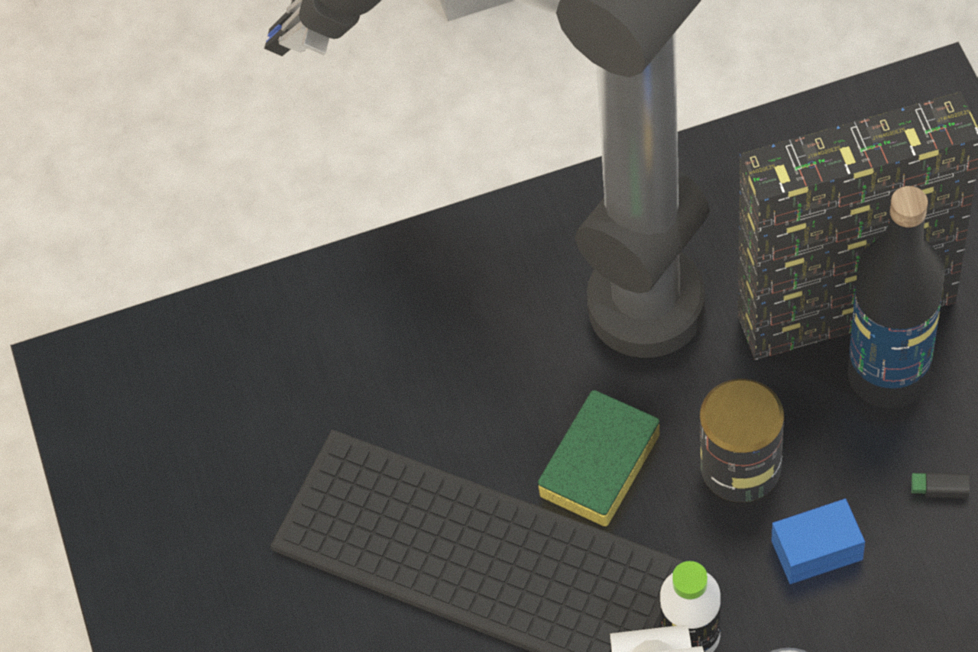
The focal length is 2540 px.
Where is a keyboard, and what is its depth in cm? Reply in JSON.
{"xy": [470, 551], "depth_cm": 231.4}
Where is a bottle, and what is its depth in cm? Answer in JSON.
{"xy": [692, 604], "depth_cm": 217.7}
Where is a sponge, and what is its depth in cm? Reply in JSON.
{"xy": [599, 457], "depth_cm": 233.7}
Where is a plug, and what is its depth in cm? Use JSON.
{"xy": [941, 485], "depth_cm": 231.0}
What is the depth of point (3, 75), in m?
3.702
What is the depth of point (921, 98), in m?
2.539
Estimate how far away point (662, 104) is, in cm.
209.9
